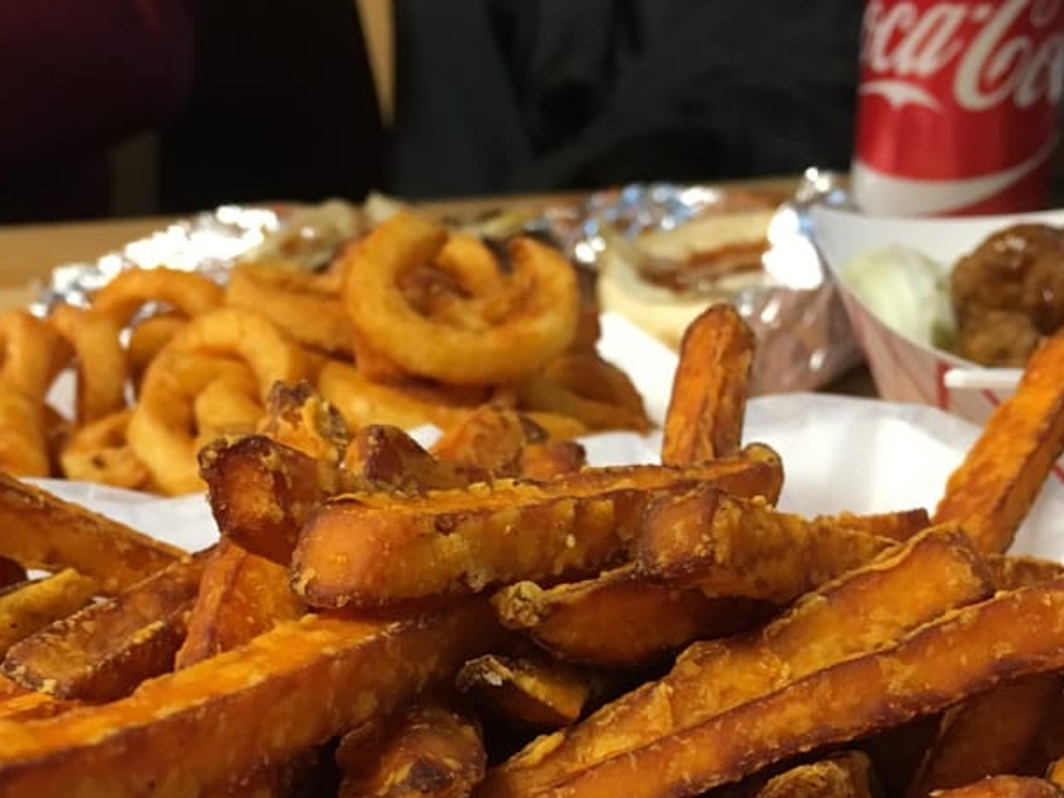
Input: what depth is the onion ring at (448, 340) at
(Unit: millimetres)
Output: 507
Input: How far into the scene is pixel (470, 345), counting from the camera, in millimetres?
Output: 506
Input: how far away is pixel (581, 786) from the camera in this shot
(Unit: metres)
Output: 0.334
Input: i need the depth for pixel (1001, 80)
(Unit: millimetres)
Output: 630
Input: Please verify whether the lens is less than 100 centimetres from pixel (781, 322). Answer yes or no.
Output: Yes.
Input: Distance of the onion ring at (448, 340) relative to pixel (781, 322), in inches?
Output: 5.0
